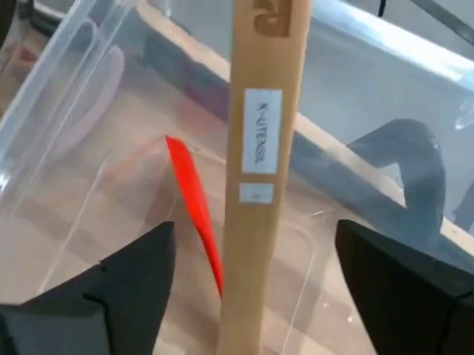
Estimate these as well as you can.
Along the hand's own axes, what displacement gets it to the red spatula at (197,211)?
34 millimeters to the left / 40 millimeters down / 95 millimeters forward
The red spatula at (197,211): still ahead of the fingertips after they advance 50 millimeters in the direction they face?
yep
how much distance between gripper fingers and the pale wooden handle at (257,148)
29 millimeters
